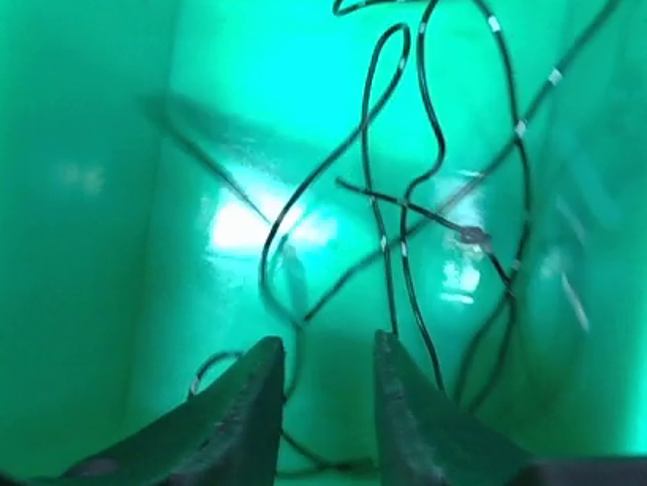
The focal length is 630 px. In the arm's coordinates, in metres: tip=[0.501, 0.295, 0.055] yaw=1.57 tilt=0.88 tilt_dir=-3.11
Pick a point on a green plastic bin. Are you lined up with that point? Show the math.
Green plastic bin: pixel (73, 263)
Where the gripper would land if lowered vertically: (333, 342)
Gap right in the image ≈ -0.049 m
Gap up in the image ≈ 0.021 m
Image right, in the arm's axes = (cos(yaw), sin(yaw)) = (cos(1.57), sin(1.57)) = (0.001, 1.000)
Image up, in the arm's axes = (-sin(yaw), cos(yaw)) = (-1.000, 0.001)
Move = gap right · image right + gap up · image up = -0.049 · (0.001, 1.000) + 0.021 · (-1.000, 0.001) = (-0.021, -0.049) m
Target = tip + move = (0.501, 0.295) + (-0.021, -0.049) = (0.480, 0.246) m
Distance to move = √((-0.021)² + (-0.049)²) = 0.053 m
Lined up (within 0.02 m)? 0.053 ≥ 0.02, so no
